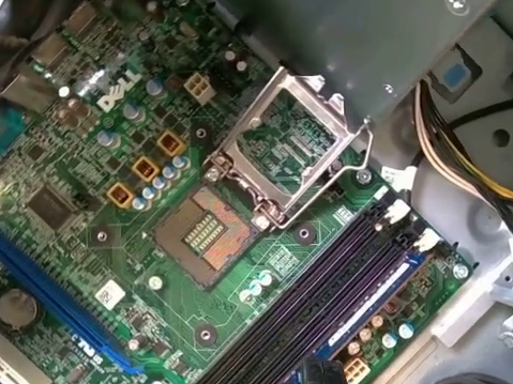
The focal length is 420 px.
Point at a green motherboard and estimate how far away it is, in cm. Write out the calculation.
Position in the image: (69, 211)
Endpoints: (8, 338), (264, 63)
Span in pixels = √((264 - 8)² + (338 - 63)²) = 376 px
Actual span ≈ 19.9 cm
Depth = focal length × actual span / span in pixels = 420 × 19.9 / 376 = 22.2 cm
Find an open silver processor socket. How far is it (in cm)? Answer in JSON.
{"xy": [212, 231], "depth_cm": 22.2}
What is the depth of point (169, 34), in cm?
21.8
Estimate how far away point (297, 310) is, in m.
0.220
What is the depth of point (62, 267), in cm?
22.2
